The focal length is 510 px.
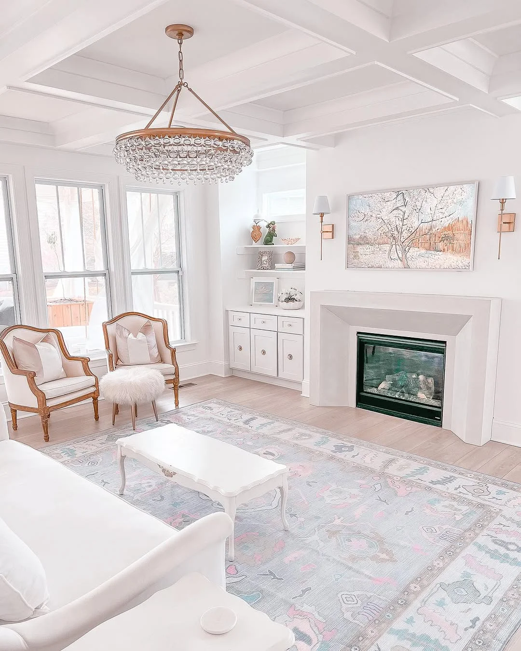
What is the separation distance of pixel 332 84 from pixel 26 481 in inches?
131

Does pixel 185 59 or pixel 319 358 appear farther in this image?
pixel 319 358

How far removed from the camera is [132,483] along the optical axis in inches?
140

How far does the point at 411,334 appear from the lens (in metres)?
4.73

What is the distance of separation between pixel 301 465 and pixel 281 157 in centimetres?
396

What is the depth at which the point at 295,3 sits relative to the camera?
211cm

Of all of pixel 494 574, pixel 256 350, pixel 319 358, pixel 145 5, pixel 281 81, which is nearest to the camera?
pixel 145 5

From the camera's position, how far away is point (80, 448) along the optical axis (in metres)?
4.19

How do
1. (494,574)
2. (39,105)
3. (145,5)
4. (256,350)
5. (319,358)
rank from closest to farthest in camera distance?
(145,5) → (494,574) → (39,105) → (319,358) → (256,350)

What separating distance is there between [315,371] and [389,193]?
1.86 meters

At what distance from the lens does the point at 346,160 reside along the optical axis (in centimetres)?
500

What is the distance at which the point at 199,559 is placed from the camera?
1733mm

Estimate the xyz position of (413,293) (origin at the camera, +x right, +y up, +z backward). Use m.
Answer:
(1.39, 0.29, -4.65)

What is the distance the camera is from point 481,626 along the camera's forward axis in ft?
7.27

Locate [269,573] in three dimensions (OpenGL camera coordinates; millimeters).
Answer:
(47, -1247, -2578)

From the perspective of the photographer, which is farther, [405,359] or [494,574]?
[405,359]

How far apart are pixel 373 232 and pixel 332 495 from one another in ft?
8.42

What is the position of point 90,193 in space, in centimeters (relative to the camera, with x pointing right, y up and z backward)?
(-181, 141, -545)

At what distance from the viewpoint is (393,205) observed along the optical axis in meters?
4.69

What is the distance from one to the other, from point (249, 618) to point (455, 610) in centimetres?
141

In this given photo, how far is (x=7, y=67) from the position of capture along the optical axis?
2840mm

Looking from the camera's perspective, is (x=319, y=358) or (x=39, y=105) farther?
(x=319, y=358)

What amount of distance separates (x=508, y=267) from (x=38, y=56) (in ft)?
11.7
